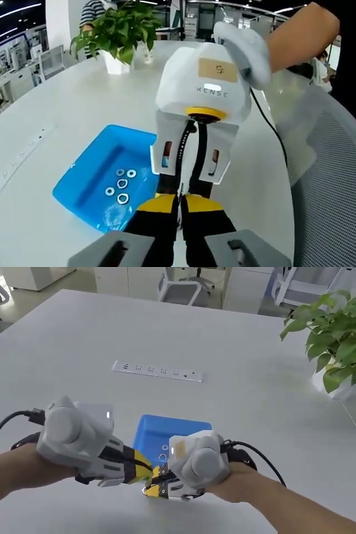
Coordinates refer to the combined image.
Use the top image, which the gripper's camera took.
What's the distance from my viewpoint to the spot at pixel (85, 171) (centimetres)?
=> 21.8 centimetres
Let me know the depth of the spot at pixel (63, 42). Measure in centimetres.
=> 199.8 centimetres
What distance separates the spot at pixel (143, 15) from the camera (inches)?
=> 18.9 inches
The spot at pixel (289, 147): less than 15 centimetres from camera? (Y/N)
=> N
